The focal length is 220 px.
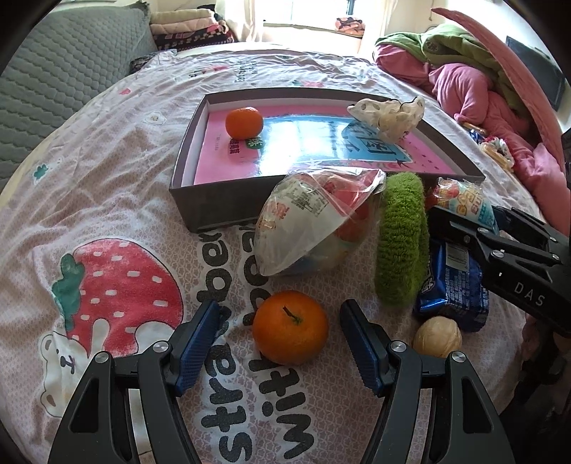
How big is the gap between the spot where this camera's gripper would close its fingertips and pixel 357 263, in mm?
53

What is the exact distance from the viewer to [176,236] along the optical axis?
0.134 metres

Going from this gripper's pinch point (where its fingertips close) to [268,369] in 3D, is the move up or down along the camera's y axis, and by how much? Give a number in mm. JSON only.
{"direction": "down", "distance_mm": 27}

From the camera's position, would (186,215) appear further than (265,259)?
Yes

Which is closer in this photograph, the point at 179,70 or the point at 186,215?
the point at 186,215

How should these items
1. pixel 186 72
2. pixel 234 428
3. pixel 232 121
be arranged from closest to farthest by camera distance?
pixel 234 428, pixel 232 121, pixel 186 72

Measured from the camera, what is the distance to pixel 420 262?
121mm

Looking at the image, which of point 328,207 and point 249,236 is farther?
point 249,236

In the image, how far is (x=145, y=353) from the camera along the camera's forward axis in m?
0.065

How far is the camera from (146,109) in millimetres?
262

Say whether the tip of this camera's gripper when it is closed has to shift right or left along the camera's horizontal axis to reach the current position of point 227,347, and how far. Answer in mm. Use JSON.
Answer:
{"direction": "left", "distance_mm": 27}

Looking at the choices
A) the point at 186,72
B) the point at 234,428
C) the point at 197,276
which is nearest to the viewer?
the point at 234,428

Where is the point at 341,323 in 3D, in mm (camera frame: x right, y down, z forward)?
(32, 43, 111)

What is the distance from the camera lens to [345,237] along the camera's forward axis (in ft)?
0.309

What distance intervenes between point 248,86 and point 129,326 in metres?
0.429

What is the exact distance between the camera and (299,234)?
92mm

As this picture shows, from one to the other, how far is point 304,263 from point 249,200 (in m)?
0.059

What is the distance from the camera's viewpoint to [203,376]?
90 mm

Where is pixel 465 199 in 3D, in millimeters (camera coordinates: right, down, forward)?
(130, -32, 113)

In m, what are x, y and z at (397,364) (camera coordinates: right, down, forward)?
(0.043, 0.044, 0.064)

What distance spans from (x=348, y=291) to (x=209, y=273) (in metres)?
0.082

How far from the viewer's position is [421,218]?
83mm

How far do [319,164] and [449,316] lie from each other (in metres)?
0.158

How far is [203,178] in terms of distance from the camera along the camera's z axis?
0.550 feet

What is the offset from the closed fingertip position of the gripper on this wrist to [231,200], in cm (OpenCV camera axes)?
(-3.1, -6.2, 0.0)

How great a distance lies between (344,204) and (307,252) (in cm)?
2.6

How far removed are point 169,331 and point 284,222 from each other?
0.082 metres
